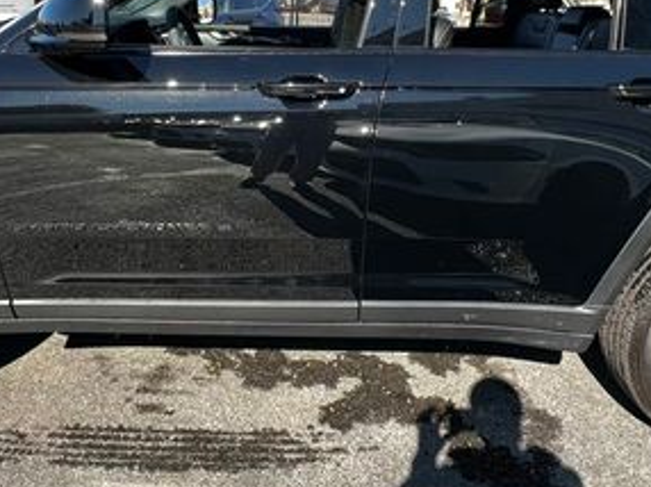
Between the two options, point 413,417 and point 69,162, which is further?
point 413,417

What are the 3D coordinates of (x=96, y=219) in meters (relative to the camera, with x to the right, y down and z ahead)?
(-0.74, -0.08, 2.34)

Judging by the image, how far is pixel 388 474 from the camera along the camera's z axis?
8.31 ft

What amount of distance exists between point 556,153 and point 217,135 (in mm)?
1063

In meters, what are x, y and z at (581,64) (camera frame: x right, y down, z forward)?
(0.81, -0.57, 2.26)

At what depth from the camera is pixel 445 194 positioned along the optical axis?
91.1 inches

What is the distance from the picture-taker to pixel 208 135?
2.22 m

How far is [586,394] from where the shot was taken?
3023 mm

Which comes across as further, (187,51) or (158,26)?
(158,26)

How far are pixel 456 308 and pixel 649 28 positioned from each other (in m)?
1.12

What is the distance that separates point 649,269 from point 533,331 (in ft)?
1.48

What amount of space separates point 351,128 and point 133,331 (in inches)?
41.4

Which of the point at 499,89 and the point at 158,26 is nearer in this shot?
the point at 499,89

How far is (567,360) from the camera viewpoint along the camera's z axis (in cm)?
326

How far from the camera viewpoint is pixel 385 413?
2833mm

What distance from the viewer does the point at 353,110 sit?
2219 millimetres

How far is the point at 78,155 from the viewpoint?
88.6 inches

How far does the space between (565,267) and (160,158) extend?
1.38 metres

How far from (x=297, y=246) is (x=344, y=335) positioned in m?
0.40

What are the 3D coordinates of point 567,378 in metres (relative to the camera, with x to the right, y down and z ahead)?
(1.00, 0.54, 3.12)

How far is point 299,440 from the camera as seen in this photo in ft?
8.80
